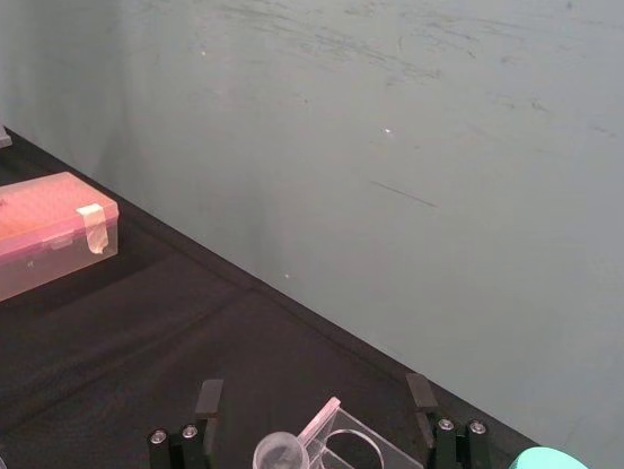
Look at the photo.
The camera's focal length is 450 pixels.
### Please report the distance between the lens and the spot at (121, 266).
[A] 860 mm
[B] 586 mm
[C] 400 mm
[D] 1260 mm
C

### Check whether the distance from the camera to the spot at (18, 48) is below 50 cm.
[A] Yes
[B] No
B

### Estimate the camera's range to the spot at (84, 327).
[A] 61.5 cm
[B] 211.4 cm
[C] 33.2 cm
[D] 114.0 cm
C

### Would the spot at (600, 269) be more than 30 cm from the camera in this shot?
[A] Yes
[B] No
A

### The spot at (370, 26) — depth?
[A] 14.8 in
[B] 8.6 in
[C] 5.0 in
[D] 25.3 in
D

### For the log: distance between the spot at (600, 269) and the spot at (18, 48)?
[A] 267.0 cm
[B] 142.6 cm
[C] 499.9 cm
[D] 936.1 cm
B

